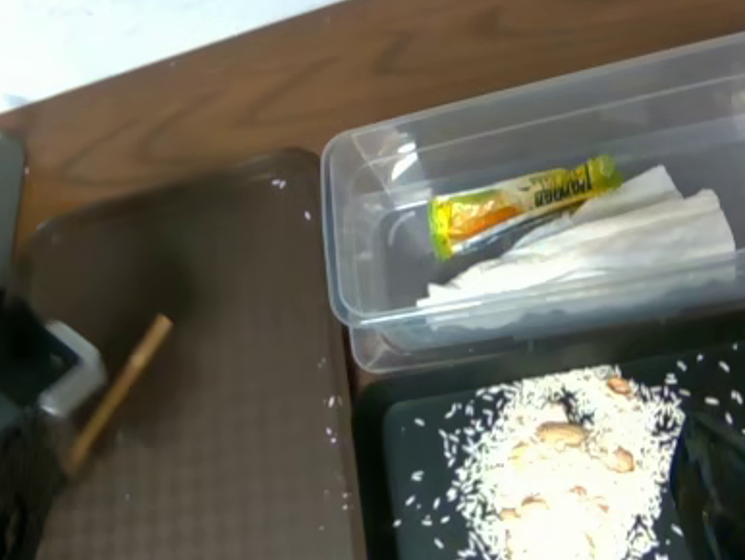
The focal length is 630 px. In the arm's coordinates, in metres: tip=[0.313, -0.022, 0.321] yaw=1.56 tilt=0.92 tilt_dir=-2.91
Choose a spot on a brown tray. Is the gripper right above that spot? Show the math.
Brown tray: at (209, 501)
Spot straight below the gripper: (520, 525)
Error right in the image ≈ -0.209 m
Error up in the image ≈ 0.016 m
Image right, in the arm's axes = (cos(yaw), sin(yaw)) = (cos(1.56), sin(1.56)) = (0.011, 1.000)
Image up, in the arm's axes = (-sin(yaw), cos(yaw)) = (-1.000, 0.011)
Move = error right × image right + error up × image up = -0.209 × (0.011, 1.000) + 0.016 × (-1.000, 0.011) = (-0.018, -0.209) m
Target = tip + move = (0.313, -0.022) + (-0.018, -0.209) = (0.295, -0.231) m
Distance to move = √((-0.018)² + (-0.209)²) = 0.210 m
Lined up (within 0.02 m)? 0.210 ≥ 0.02, so no
